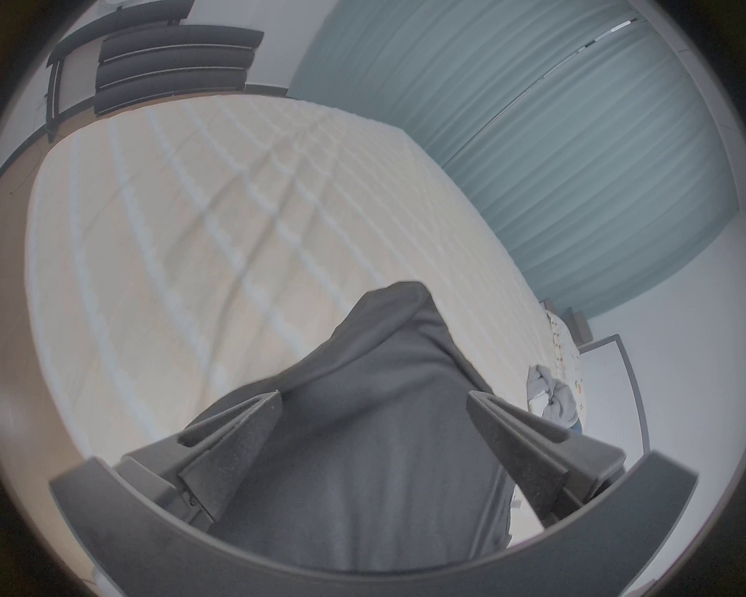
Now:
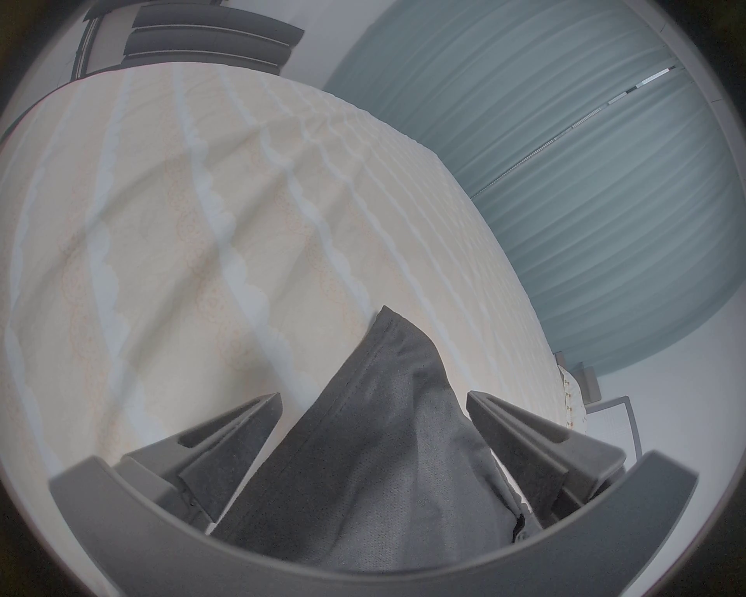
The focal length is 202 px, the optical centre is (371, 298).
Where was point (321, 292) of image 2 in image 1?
[323, 234]
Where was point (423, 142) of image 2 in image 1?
[394, 118]
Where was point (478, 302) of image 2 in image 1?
[435, 243]
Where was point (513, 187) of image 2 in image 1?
[483, 149]
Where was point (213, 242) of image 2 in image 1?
[270, 216]
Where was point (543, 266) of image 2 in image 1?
[521, 217]
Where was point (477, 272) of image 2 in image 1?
[437, 223]
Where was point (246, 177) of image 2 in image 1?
[274, 183]
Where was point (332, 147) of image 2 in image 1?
[315, 152]
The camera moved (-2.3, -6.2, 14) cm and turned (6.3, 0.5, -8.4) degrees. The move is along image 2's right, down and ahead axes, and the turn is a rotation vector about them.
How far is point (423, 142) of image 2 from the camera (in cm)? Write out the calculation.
In image 1: (394, 118)
Lens distortion: too large to triangulate
Depth: about 111.8 cm
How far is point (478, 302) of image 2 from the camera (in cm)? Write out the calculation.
In image 1: (435, 243)
Lens distortion: too large to triangulate
Depth: about 31.5 cm
